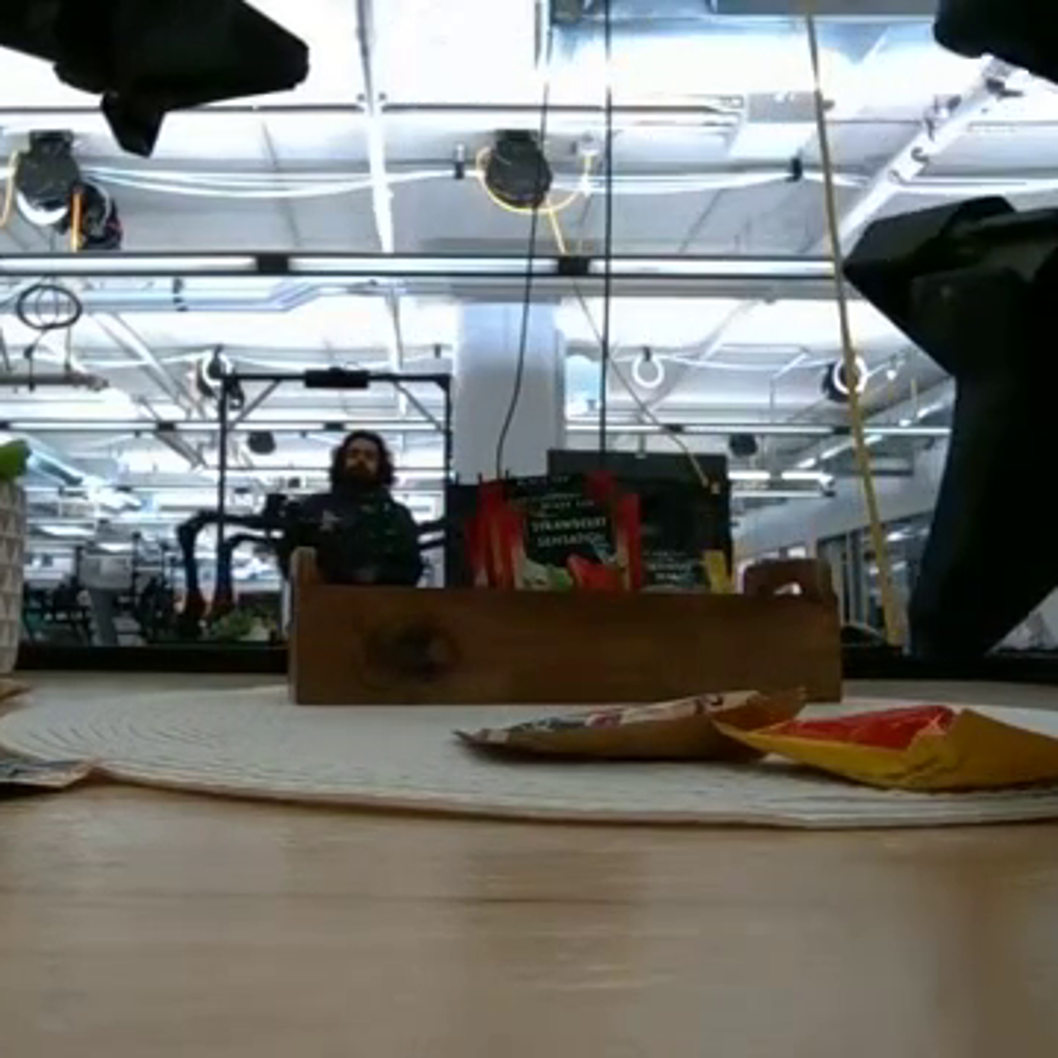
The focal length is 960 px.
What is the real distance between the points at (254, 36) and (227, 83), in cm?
2.6
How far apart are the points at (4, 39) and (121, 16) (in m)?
0.068
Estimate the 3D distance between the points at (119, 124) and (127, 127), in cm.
0.4
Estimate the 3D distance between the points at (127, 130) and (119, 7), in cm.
9.6
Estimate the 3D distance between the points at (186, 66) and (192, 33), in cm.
1.3
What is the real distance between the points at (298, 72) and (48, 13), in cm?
9.7
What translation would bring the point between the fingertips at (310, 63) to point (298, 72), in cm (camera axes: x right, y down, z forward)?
-0.5, 0.2, 0.4
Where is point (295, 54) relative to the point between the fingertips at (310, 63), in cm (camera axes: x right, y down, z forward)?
-0.5, 0.1, -1.0
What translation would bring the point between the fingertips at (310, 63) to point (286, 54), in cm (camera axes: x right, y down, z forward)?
-0.8, 0.2, -1.1
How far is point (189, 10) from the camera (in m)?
0.375
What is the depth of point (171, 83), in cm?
40.2
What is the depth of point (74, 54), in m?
0.394
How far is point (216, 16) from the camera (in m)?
0.377
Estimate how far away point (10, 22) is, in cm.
37.5
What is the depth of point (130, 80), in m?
0.411
